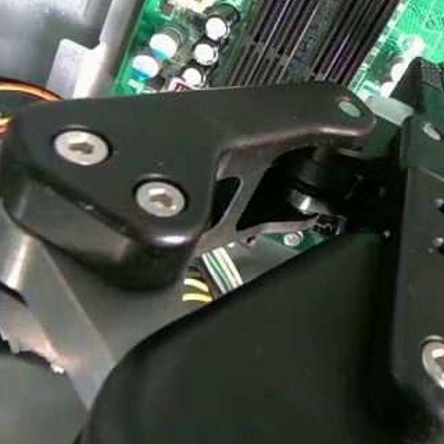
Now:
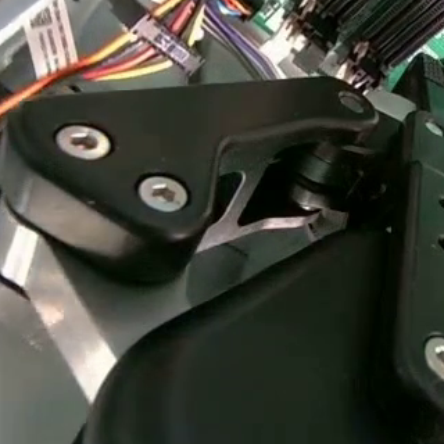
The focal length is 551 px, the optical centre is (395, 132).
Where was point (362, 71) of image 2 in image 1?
hidden
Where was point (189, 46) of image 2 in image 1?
hidden
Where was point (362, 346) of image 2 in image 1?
on the gripper
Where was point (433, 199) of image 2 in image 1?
on the gripper
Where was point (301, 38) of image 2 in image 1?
hidden
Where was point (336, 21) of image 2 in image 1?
hidden
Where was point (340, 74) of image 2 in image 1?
hidden
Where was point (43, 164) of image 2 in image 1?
on the gripper
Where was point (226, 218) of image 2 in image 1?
on the gripper
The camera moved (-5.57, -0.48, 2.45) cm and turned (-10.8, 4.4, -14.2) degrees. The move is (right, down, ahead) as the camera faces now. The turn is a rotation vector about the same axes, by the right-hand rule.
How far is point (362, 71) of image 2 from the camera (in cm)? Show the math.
Match in image 1: hidden, so can't triangulate
Estimated depth ≈ 16.0 cm
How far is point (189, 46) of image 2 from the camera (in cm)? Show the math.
Match in image 1: hidden, so can't triangulate
Estimated depth ≈ 13.7 cm
